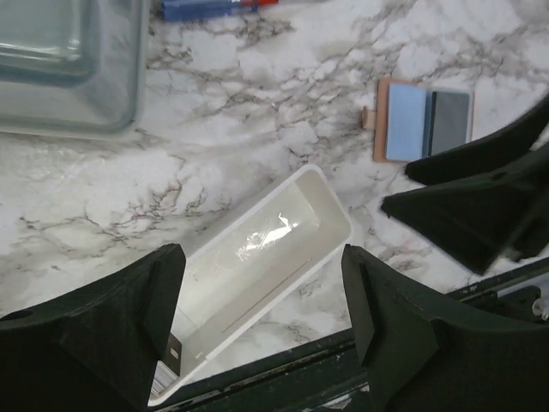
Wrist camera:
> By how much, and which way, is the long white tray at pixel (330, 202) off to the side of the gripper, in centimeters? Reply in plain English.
With respect to the gripper tips, the lateral displacement of the long white tray is 6.5 cm right.
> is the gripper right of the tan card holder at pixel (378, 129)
No.
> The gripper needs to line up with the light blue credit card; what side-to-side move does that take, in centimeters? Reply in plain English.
Centering the tool tip on the light blue credit card calls for a sideways translation of 17.0 cm right.
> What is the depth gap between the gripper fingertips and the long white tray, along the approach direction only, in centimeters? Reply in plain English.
Only counting the approach direction, the long white tray is forward of the fingertip plane by 16.2 cm.
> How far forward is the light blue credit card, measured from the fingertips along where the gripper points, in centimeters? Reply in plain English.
To be level with the light blue credit card, the gripper must still advance 27.9 cm.
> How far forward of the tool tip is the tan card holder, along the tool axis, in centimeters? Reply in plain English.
Measured along the approach axis, the fingertips are short of the tan card holder by 26.5 cm.
